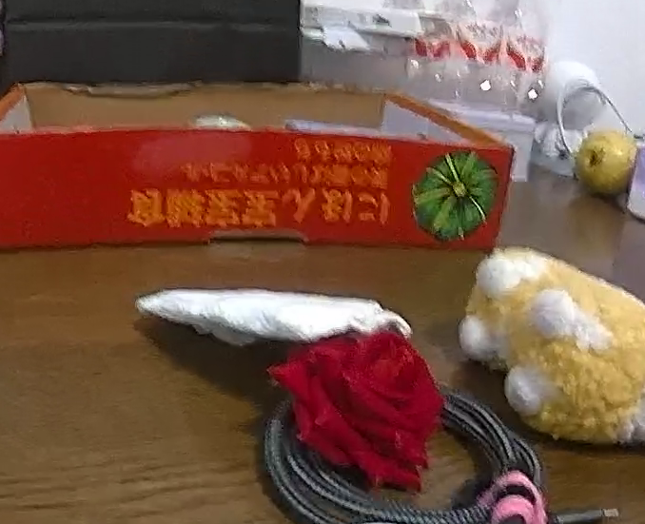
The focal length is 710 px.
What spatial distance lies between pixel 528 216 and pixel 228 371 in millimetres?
378

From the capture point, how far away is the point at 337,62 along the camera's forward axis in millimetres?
648

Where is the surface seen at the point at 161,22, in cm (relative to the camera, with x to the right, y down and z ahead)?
(-13.0, -21.2, 58.3)

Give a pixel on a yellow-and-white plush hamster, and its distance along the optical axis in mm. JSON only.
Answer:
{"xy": [613, 361], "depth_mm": 237}

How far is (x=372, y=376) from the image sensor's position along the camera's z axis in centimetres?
21.4

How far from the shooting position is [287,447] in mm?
217

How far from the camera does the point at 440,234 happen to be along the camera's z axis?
0.454 meters

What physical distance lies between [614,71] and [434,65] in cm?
28.8

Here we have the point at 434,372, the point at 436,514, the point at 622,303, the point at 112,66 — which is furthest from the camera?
the point at 112,66

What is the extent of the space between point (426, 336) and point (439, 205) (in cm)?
13.4

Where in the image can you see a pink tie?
(518,502)

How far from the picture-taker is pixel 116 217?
39.3 centimetres

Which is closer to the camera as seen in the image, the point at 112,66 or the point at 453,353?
the point at 453,353

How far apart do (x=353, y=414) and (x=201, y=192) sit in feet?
0.732

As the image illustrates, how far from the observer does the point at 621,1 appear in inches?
32.09

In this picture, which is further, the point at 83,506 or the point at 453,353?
the point at 453,353

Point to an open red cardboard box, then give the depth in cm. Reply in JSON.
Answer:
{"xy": [242, 195], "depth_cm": 40.9}

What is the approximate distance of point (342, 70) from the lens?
2.147ft

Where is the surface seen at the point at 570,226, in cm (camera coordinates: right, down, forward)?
(21.0, -3.6, 57.7)

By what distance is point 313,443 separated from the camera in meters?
0.205
